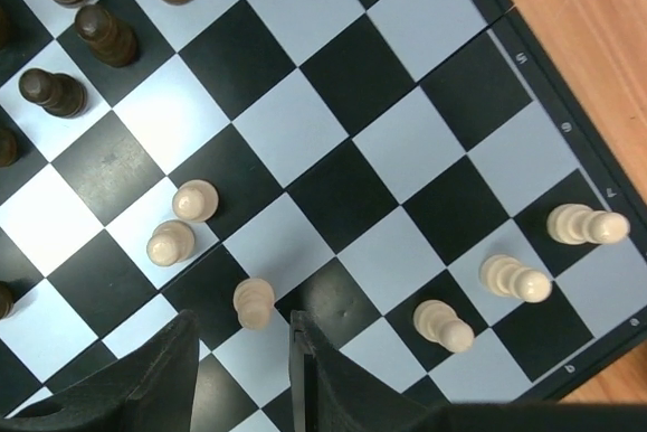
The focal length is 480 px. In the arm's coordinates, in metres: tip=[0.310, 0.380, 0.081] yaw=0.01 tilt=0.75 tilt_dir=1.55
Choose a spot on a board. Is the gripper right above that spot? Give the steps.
Board: at (377, 120)
Going straight down, the gripper lands at: (244, 311)
Offset right in the picture: about 0.050 m
Offset up in the picture: about 0.068 m
Picture right, in the arm's axes = (cos(yaw), sin(yaw)) = (cos(0.01), sin(0.01)) = (1.000, 0.010)
Picture up, in the arm's axes = (-sin(yaw), cos(yaw)) = (-0.010, 1.000)
Move = offset right * picture right + offset up * picture up = 0.050 * (1.000, 0.010) + 0.068 * (-0.010, 1.000) = (0.049, 0.069) m
Goal = tip + move = (0.310, 0.380) + (0.049, 0.069) = (0.359, 0.449) m
Length of the move = sqrt(0.049^2 + 0.069^2) = 0.085 m
Lined up (within 0.02 m)? 0.085 >= 0.02, so no
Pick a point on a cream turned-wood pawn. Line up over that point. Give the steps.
Cream turned-wood pawn: at (512, 280)
Going straight down, the gripper lands at: (244, 311)
Offset right in the picture: about 0.097 m
Offset up in the picture: about 0.009 m
Picture right, in the arm's axes = (cos(yaw), sin(yaw)) = (cos(0.01), sin(0.01)) = (1.000, 0.010)
Picture up, in the arm's axes = (-sin(yaw), cos(yaw)) = (-0.010, 1.000)
Move = offset right * picture right + offset up * picture up = 0.097 * (1.000, 0.010) + 0.009 * (-0.010, 1.000) = (0.097, 0.010) m
Goal = tip + move = (0.310, 0.380) + (0.097, 0.010) = (0.407, 0.390) m
Length of the move = sqrt(0.097^2 + 0.010^2) = 0.098 m
Lined up already (within 0.02 m)? 0.098 >= 0.02, so no
